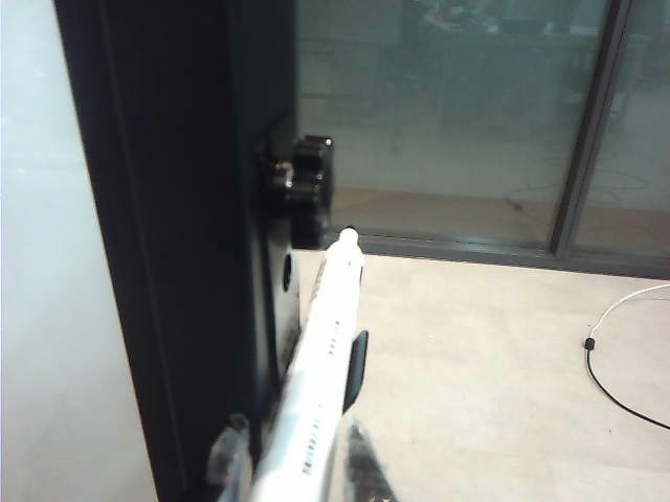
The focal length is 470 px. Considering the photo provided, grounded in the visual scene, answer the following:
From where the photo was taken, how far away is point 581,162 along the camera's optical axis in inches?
68.42

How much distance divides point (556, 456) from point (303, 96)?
1.400 m

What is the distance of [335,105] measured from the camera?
1773 millimetres

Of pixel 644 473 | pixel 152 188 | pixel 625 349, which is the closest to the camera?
pixel 152 188

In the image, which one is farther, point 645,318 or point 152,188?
point 645,318

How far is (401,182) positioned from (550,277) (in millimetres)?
704

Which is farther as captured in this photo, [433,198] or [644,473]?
[433,198]

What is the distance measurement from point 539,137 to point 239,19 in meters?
1.873

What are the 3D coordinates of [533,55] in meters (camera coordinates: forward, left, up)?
(1.621, -0.652, 0.657)

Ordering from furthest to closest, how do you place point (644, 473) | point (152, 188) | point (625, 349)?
point (625, 349) > point (644, 473) > point (152, 188)

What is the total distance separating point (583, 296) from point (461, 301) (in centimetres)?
47.9

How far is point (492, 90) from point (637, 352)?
0.990 meters

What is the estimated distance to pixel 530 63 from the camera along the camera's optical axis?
1633 mm

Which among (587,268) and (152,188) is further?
(587,268)

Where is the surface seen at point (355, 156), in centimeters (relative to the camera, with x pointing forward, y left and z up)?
(186.1, -5.7, 36.5)

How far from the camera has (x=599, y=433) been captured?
1203mm

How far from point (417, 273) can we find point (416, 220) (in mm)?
227

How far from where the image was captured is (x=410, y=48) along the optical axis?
1.652 m

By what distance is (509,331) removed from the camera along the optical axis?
62.16 inches

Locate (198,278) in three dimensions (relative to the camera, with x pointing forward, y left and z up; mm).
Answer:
(88, 26, -5)

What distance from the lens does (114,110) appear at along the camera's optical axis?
7.6 cm

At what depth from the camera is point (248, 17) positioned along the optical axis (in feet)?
0.229

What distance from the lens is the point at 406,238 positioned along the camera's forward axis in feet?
6.576
